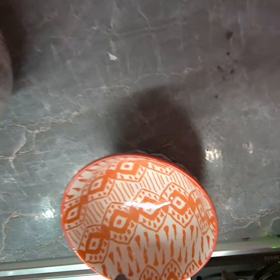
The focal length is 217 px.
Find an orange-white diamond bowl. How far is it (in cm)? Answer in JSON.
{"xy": [140, 221], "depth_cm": 21.5}
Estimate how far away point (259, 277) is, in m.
0.210
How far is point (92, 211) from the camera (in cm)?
19.1
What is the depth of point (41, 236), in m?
0.250
